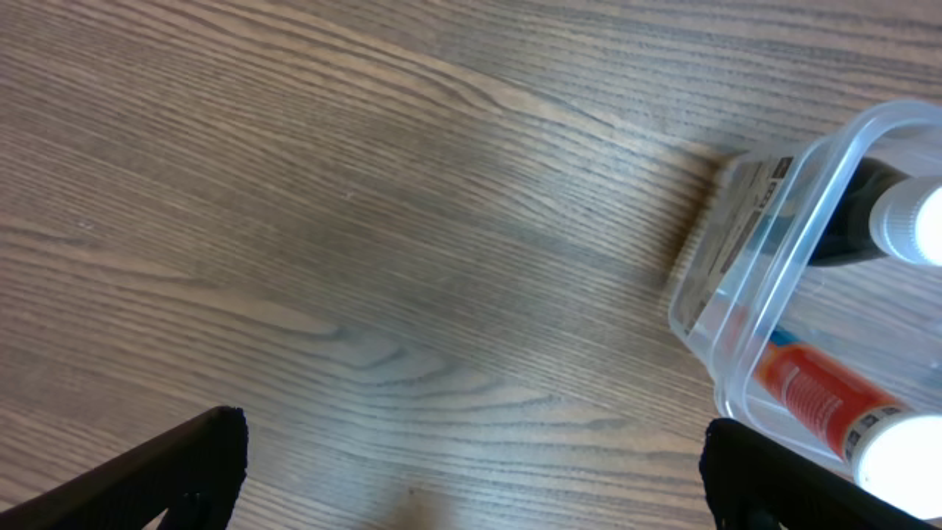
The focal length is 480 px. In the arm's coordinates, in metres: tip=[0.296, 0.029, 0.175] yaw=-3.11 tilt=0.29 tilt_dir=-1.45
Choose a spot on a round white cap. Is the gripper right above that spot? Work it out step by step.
Round white cap: pixel (907, 208)
Where the gripper would land: (479, 270)
Gap right in the picture ≈ 0.141 m
Gap up in the picture ≈ 0.043 m
Picture right, in the arm's axes = (cos(yaw), sin(yaw)) = (cos(-3.11), sin(-3.11)) = (-1.000, -0.032)
Picture up, in the arm's axes = (-sin(yaw), cos(yaw)) = (0.032, -1.000)
Move = gap right × picture right + gap up × picture up = 0.141 × (-1.000, -0.032) + 0.043 × (0.032, -1.000) = (-0.140, -0.048) m
Goal = tip + move = (0.296, 0.029) + (-0.140, -0.048) = (0.156, -0.019) m
Length of the move = √((-0.140)² + (-0.048)²) = 0.148 m
Lined up (within 0.02 m)? 0.148 ≥ 0.02, so no
